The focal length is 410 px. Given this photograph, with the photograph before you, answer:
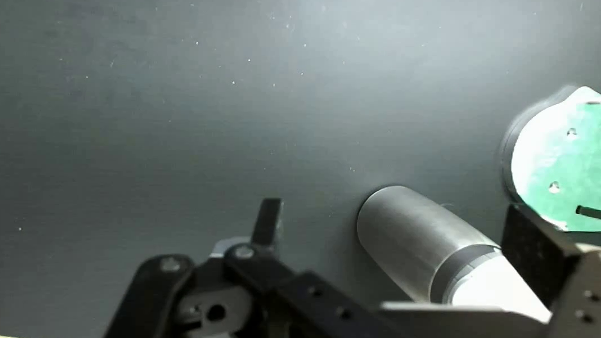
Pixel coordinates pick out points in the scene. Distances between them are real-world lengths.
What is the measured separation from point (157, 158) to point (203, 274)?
1.224 ft

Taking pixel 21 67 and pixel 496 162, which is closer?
pixel 21 67

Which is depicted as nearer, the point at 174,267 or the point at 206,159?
the point at 174,267

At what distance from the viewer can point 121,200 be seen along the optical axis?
0.463 metres

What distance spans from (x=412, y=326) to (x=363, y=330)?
1.6 cm

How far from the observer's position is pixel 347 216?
50.1cm

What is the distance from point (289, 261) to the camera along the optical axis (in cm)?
50.1

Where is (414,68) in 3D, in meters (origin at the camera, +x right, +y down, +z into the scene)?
(0.136, -0.119, 0.484)

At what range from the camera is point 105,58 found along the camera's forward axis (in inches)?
17.25

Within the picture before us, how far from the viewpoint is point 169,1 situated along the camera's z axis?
0.438 m

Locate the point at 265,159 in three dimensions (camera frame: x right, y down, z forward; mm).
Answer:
(-40, -11, 477)

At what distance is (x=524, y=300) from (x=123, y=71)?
1.392ft

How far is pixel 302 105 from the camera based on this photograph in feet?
1.553

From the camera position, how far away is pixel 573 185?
1.692 feet

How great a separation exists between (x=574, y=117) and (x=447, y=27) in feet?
0.653

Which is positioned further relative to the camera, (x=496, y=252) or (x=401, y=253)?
(x=401, y=253)

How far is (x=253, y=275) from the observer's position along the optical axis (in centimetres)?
10.5

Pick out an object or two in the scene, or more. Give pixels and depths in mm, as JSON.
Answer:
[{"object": "lid", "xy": [495, 283], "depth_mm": 273}, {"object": "bottle", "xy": [405, 230], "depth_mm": 383}]
